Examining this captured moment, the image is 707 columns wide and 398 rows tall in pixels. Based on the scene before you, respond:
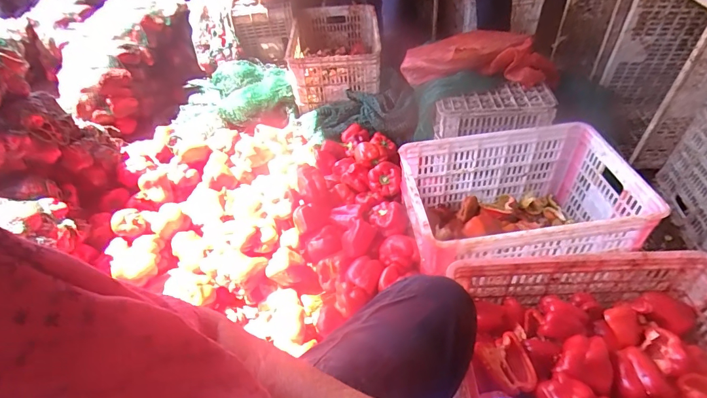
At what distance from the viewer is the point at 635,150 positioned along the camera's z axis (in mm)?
1272

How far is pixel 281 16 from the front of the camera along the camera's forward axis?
169.2cm

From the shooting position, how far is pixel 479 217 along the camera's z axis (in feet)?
3.461

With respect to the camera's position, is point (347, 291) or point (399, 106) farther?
point (399, 106)

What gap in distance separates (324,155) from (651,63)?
1.192 m

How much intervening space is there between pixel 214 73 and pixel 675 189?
1.640 metres

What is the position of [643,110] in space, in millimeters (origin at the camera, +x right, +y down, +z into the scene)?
(1095, -335, 1511)

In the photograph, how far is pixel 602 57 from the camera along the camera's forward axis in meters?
1.468

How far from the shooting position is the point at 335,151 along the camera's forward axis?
135.2 cm

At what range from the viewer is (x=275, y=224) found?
107.7cm

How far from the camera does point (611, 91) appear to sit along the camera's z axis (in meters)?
1.480

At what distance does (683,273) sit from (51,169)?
172.7cm

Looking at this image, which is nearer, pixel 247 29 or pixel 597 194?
pixel 597 194

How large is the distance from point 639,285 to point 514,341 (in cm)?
31.6

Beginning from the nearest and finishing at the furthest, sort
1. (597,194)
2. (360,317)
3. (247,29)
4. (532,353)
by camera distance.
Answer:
(360,317)
(532,353)
(597,194)
(247,29)

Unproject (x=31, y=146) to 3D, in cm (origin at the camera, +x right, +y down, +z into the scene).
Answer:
(-101.1, -16.3, 125.6)

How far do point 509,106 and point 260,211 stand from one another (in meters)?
0.785

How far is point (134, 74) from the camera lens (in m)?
1.611

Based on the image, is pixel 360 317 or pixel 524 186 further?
pixel 524 186

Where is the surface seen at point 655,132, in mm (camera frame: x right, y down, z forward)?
(916, -201, 1215)

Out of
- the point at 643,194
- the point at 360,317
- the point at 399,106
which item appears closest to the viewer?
the point at 360,317

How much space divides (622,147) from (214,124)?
1446 millimetres

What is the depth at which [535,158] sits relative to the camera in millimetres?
1119
